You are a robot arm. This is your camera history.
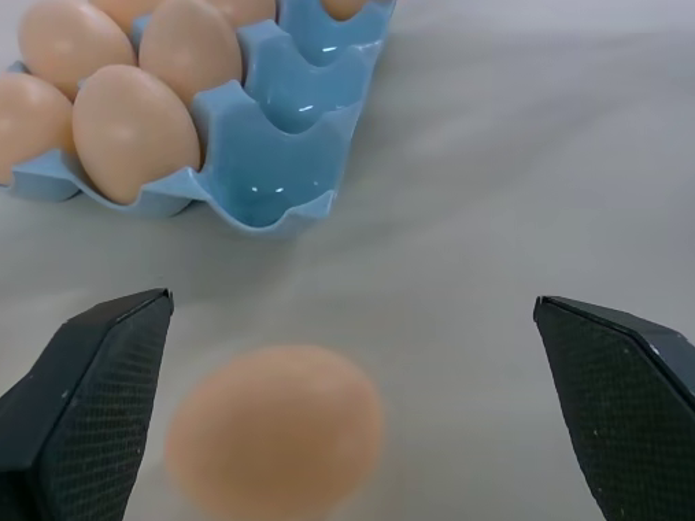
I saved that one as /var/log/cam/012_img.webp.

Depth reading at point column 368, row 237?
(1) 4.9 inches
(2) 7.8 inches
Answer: 2
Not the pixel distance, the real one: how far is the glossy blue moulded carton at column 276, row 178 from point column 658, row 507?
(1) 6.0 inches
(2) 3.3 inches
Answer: 1
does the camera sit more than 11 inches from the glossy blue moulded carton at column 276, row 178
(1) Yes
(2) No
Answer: 2
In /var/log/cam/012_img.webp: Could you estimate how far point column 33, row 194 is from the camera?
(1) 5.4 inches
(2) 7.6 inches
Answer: 2
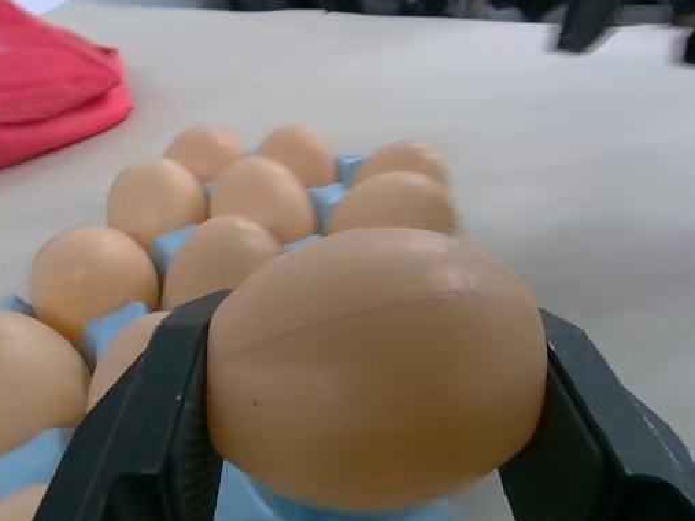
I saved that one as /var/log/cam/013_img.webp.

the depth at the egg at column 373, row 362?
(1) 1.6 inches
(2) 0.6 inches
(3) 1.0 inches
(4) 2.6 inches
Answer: 4
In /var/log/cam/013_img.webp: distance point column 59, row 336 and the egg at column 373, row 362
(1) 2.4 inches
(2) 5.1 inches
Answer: 2
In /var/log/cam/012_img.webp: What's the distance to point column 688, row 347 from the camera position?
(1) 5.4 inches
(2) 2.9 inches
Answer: 2
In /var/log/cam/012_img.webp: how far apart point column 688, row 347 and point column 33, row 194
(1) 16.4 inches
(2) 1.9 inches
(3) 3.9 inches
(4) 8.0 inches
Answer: 4
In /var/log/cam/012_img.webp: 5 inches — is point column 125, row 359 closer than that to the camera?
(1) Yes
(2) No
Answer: 1
